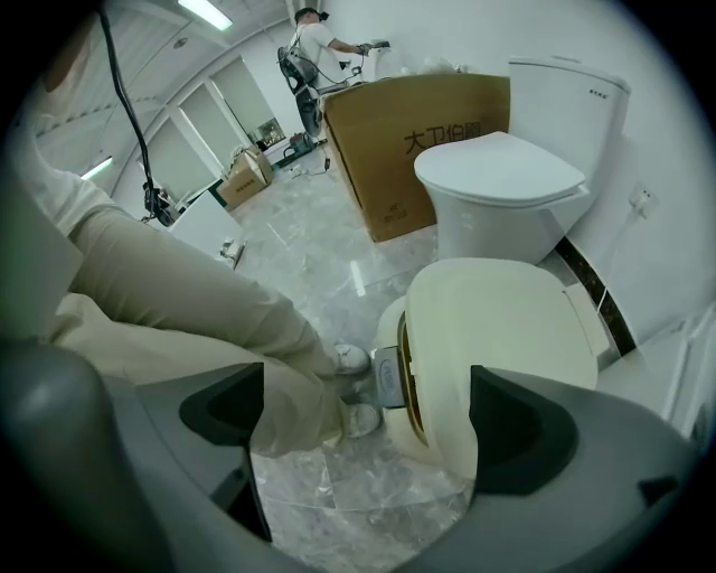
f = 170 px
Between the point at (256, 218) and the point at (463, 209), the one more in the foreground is the point at (463, 209).
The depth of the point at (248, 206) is 178 cm.
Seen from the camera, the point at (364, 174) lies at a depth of 54 cm.
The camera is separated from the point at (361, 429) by 44 cm.
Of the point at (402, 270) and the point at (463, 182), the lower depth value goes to the point at (463, 182).
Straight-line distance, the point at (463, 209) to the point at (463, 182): 5 cm.
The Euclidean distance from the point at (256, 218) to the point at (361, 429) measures 182 cm.
